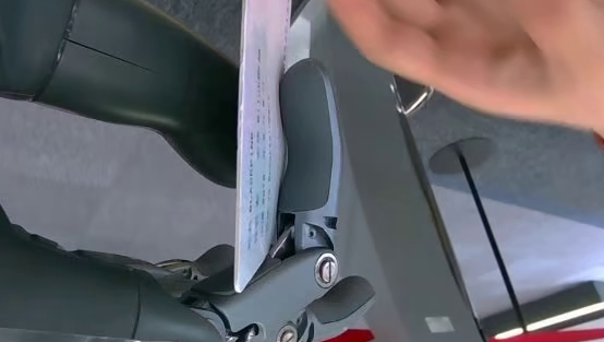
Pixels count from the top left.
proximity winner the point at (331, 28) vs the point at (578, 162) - The point at (331, 28)
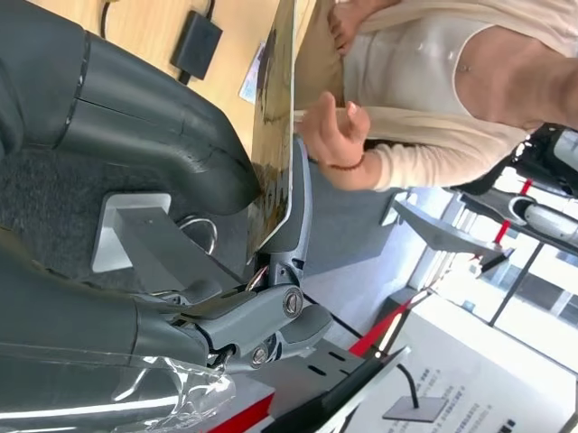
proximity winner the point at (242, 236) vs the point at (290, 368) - The point at (290, 368)
